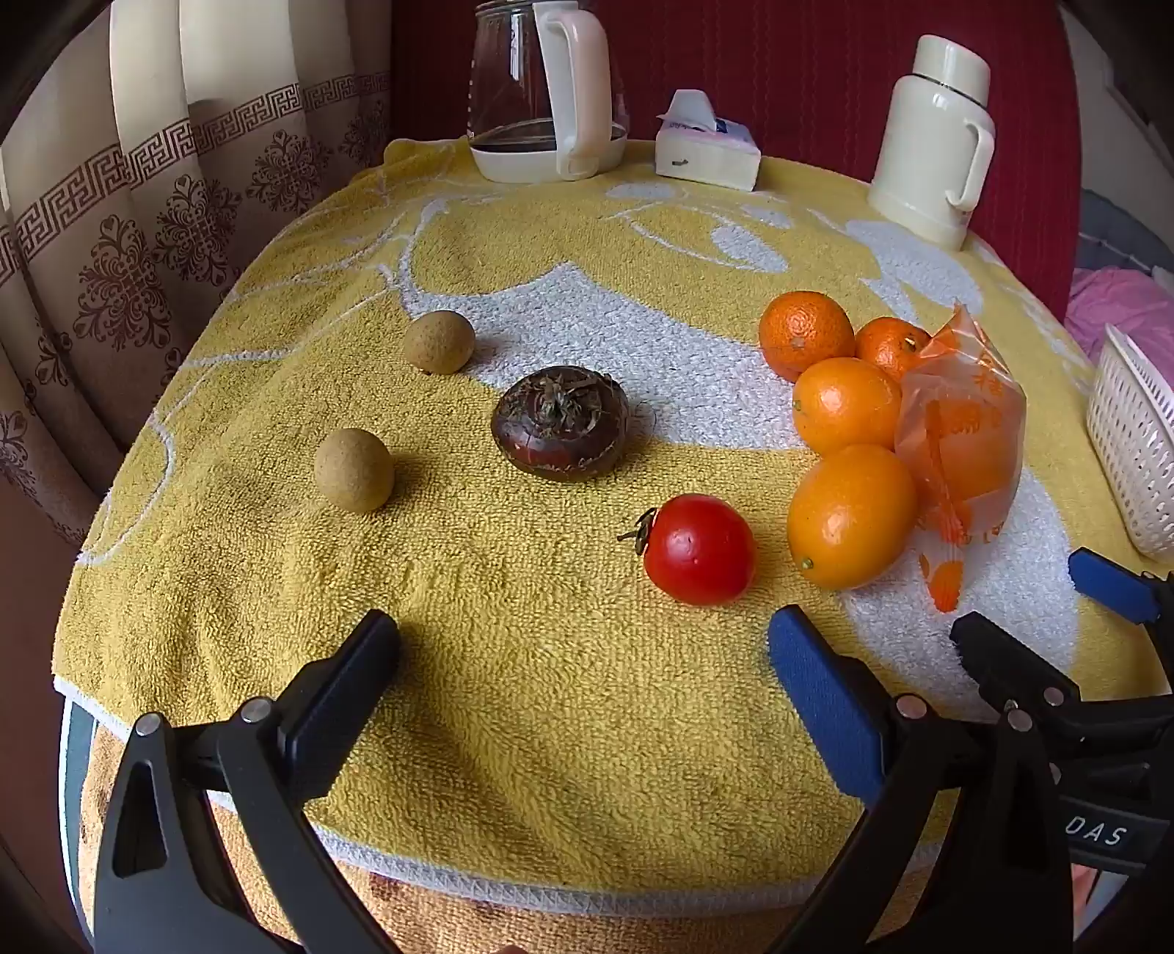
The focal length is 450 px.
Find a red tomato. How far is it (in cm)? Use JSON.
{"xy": [698, 555], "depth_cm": 10.0}
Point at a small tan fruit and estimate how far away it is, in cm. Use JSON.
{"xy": [352, 461], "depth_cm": 12.2}
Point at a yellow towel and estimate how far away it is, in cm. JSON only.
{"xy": [577, 733], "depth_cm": 9.3}
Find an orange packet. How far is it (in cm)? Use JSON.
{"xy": [963, 409], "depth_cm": 8.6}
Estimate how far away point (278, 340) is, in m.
0.20
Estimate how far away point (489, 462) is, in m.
0.14
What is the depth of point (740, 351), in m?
0.18
